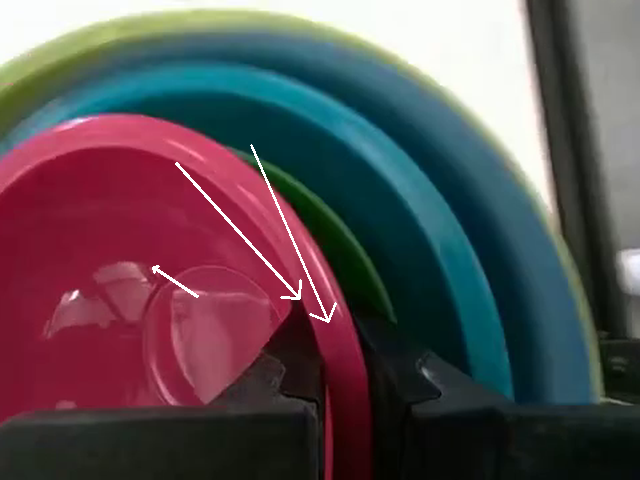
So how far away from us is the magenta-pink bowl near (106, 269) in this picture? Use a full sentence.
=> From the lens, the magenta-pink bowl near (106, 269) is about 128 millimetres away.
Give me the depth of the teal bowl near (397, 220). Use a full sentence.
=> From where the picture was taken, the teal bowl near (397, 220) is about 109 millimetres away.
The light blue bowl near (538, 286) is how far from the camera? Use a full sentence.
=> The distance between the lens and the light blue bowl near (538, 286) is 115 millimetres.
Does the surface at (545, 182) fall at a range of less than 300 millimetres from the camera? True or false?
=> true
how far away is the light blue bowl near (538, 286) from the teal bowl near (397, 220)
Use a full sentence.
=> The distance from the teal bowl near (397, 220) to the light blue bowl near (538, 286) is 41 millimetres.
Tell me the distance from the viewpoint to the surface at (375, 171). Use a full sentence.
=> The surface at (375, 171) appears at a camera distance of 109 millimetres.
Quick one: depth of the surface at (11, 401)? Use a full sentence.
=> From the viewpoint of this photo, the surface at (11, 401) is 114 millimetres away.
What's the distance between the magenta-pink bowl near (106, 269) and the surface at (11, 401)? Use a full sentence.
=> The distance from the magenta-pink bowl near (106, 269) to the surface at (11, 401) is 44 millimetres.
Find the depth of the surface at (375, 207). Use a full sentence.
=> The surface at (375, 207) is at a depth of 112 millimetres.
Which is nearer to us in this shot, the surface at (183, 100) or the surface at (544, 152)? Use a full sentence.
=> Of the surface at (183, 100) and the surface at (544, 152), the shallower in depth is the surface at (183, 100).
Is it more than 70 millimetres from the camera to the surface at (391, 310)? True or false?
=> true
